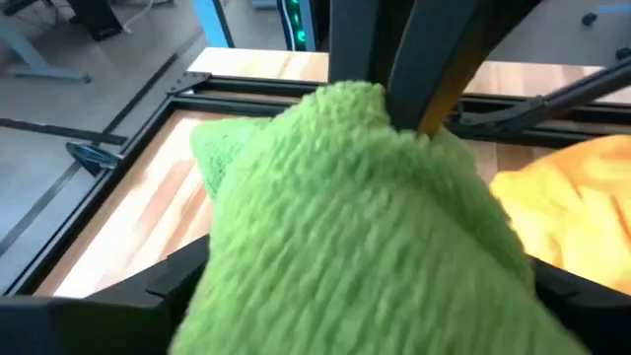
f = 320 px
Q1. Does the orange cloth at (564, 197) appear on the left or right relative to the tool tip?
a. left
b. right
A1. b

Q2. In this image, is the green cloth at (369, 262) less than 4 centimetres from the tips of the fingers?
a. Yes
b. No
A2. b

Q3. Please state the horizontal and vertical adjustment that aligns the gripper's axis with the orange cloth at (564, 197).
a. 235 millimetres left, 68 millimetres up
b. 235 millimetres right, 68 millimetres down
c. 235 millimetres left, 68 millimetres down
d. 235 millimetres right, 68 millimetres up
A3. b

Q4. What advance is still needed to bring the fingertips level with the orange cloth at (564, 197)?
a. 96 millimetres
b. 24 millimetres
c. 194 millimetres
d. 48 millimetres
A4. c

